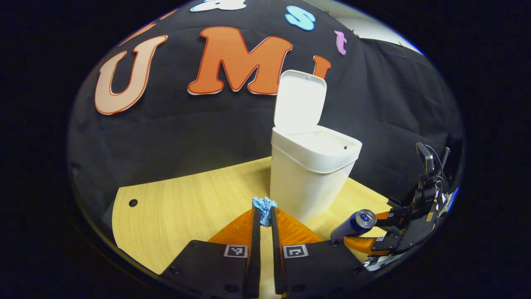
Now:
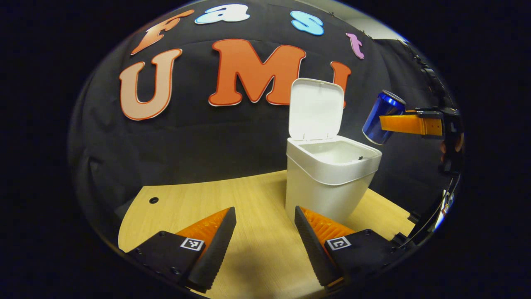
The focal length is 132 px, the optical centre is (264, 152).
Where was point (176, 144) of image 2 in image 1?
[151, 138]
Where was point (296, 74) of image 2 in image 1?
[280, 65]
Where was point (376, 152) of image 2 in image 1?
[356, 142]
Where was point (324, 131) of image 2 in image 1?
[305, 121]
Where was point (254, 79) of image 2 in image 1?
[238, 68]
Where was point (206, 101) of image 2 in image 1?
[185, 90]
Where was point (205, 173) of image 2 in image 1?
[182, 168]
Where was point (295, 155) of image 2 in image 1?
[282, 144]
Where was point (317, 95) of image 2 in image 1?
[303, 87]
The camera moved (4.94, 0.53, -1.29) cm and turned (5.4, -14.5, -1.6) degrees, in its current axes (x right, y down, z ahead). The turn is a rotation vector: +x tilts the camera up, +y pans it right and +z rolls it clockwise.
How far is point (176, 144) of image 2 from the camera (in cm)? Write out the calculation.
Same point in image 1: (151, 138)
Lens distortion: too large to triangulate
Depth by eye: about 42.2 cm
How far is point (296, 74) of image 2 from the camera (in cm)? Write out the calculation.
Same point in image 1: (280, 65)
Lens distortion: too large to triangulate
Depth by eye: about 43.8 cm
